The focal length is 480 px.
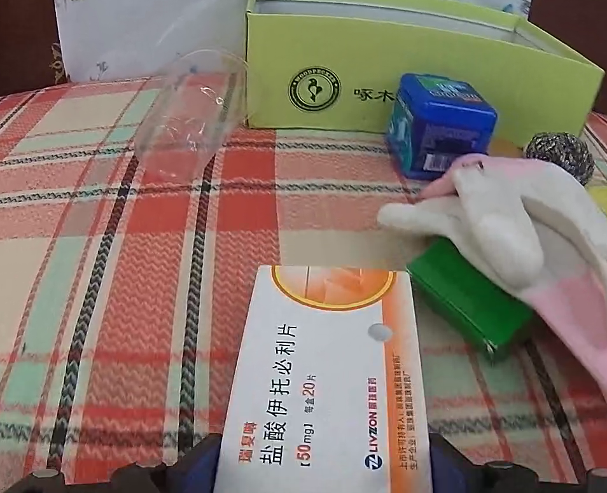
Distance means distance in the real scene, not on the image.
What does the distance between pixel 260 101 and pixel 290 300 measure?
0.192 meters

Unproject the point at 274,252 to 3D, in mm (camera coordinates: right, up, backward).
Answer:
(-15, -3, -238)

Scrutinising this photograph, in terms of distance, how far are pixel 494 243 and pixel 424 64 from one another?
7.36 inches

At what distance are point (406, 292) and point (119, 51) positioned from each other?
1.326 ft

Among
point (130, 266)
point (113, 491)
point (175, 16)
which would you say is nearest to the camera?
point (113, 491)

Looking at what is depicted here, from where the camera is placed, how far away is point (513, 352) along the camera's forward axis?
0.640 feet

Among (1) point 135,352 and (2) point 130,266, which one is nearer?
(1) point 135,352

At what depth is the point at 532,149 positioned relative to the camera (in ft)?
0.923

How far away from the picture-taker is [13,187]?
27.2 cm

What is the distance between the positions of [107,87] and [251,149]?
0.200 meters

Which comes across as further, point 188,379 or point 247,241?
point 247,241

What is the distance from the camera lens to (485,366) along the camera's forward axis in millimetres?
188

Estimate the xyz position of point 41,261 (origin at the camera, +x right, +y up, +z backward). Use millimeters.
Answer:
(-138, -3, -222)

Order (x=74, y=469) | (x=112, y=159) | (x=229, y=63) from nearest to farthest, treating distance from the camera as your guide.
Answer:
(x=74, y=469) → (x=112, y=159) → (x=229, y=63)

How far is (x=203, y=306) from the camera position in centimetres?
20.7

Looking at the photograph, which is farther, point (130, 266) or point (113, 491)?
point (130, 266)

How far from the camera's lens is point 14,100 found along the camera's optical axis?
40.1 centimetres

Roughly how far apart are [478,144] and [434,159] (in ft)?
0.102

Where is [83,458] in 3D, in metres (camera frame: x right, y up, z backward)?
(-0.081, -0.073, -0.144)

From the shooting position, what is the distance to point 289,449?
126 mm

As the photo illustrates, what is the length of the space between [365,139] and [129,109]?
193 mm

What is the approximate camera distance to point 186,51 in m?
0.440

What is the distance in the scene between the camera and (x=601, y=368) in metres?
0.140
